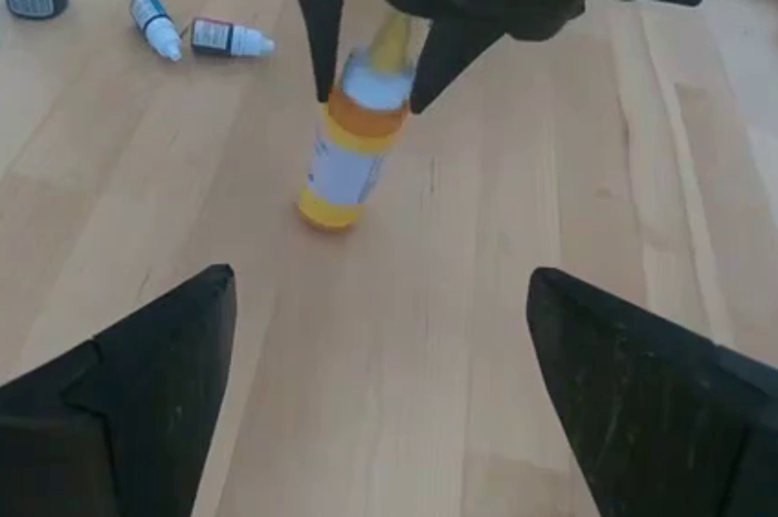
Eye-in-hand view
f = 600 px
If the gripper's fingertips can travel only 22 centimeters, is the bottle @ x=344, y=175 within reach?
Options: No | Yes
Yes
Which vertical direction in the image is the pale cap @ x=382, y=55 from the bottle @ x=344, y=175? Answer up or down.
Options: up | down
up
